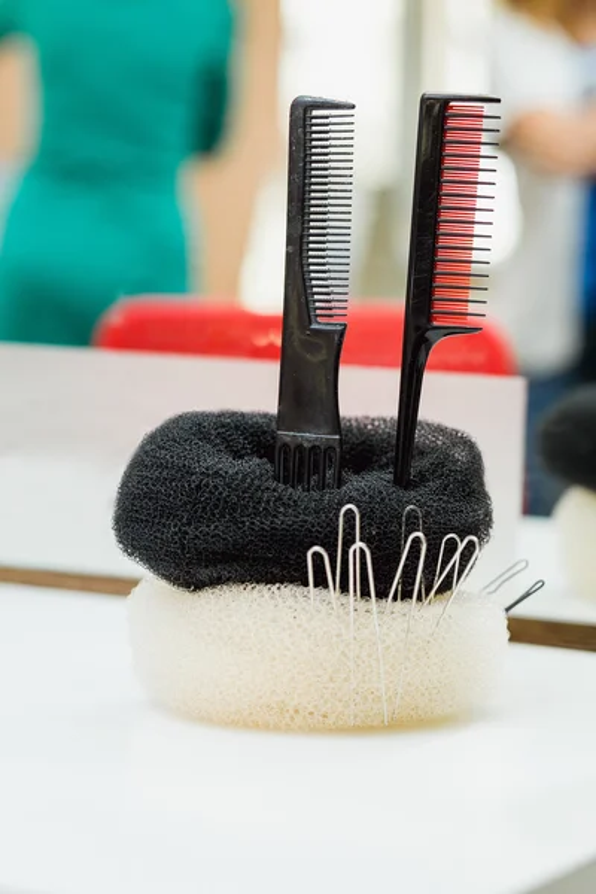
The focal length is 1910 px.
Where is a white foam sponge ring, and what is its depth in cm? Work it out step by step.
Location: (313, 656)
Edge pixels: (131, 644), (501, 665)
Size in the image = sqrt((501 - 131)**2 + (665 - 644)**2) = 371 px
True size ~ 11.7 cm
Depth = focal length * true size / size in the image = 1910 * 11.7 / 371 = 60.2 cm
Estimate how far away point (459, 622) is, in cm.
60.9
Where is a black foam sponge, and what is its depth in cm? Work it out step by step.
Location: (274, 525)
Edge pixels: (116, 507), (486, 492)
Size in the image = sqrt((486 - 116)**2 + (507 - 492)**2) = 370 px
True size ~ 11.6 cm
Depth = focal length * true size / size in the image = 1910 * 11.6 / 370 = 59.9 cm
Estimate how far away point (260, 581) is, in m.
0.601
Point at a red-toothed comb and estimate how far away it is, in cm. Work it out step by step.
Location: (446, 240)
Edge pixels: (404, 484), (467, 97)
Size in the image = sqrt((467 - 404)**2 + (484 - 97)**2) = 392 px
True size ~ 12.4 cm
Depth = focal length * true size / size in the image = 1910 * 12.4 / 392 = 60.4 cm
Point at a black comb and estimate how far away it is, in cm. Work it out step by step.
Location: (315, 291)
Edge pixels: (306, 487), (324, 100)
Size in the image = sqrt((324 - 306)**2 + (487 - 100)**2) = 387 px
True size ~ 12.3 cm
Depth = focal length * true size / size in the image = 1910 * 12.3 / 387 = 60.7 cm
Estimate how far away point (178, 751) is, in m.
0.592
